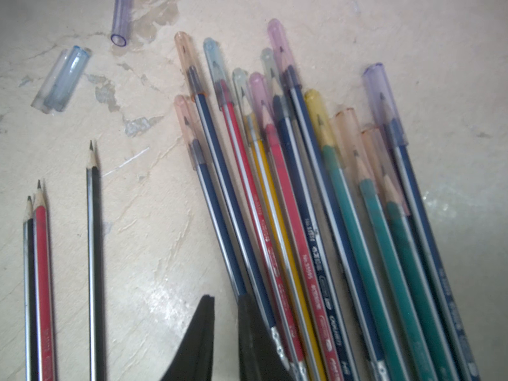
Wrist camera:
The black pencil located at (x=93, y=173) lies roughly one hundred sixteen millimetres from the fingertips.
